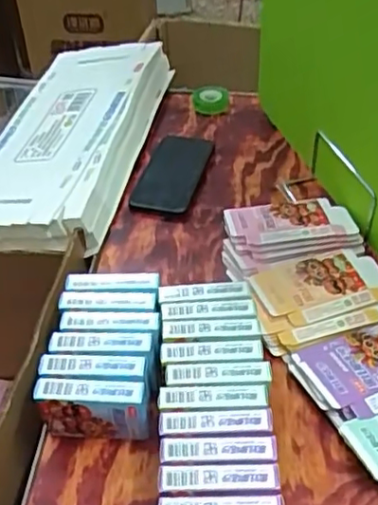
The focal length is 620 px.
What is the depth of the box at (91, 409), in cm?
55.6
